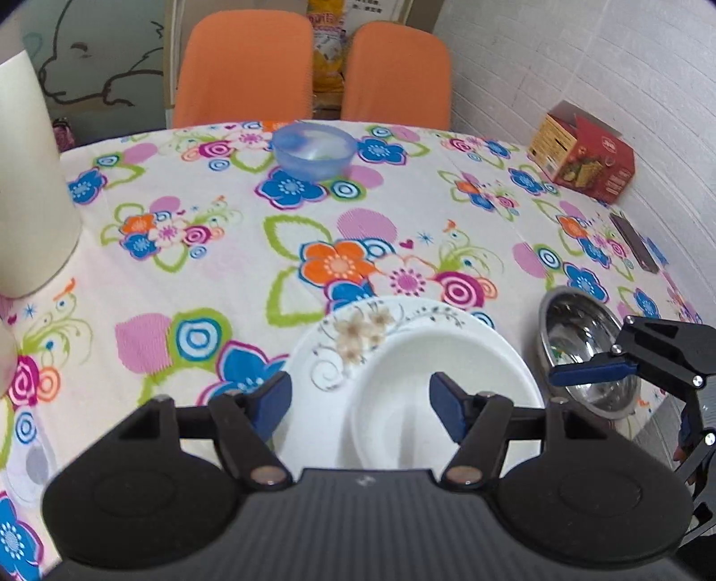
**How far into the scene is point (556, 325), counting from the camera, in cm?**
That's 29.4 cm.

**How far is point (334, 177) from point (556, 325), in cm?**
29.1 cm or so.

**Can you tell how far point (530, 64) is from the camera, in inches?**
Looks like 29.3 in.

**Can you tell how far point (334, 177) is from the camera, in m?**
0.367 m, roughly.

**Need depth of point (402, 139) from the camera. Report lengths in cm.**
Estimated at 49.8 cm.

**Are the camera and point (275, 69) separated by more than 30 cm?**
Yes

